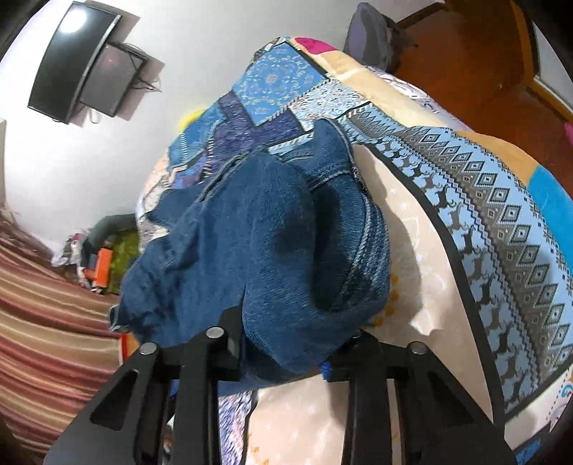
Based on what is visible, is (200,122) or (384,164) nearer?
(384,164)

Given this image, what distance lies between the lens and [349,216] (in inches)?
4.10

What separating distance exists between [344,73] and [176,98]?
3.504 ft

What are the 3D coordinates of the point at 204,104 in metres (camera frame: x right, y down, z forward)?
(-0.443, -0.787, 1.085)

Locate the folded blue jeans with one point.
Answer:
(265, 236)

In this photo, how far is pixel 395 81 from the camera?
35.0 cm

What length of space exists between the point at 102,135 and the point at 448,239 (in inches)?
63.65

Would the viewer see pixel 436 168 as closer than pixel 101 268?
Yes

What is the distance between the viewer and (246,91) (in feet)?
1.469

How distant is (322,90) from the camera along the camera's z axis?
371mm

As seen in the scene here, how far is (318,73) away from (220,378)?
0.539m

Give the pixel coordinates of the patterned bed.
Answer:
(501, 200)

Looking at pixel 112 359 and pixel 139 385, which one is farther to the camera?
pixel 112 359

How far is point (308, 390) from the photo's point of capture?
11.4 centimetres

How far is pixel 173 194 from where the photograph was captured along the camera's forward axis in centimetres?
30.5

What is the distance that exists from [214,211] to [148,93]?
4.063 feet

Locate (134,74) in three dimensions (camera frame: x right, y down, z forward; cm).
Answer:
(-75.8, -85.3, 72.6)

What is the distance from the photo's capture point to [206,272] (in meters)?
0.231

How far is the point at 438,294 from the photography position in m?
0.094
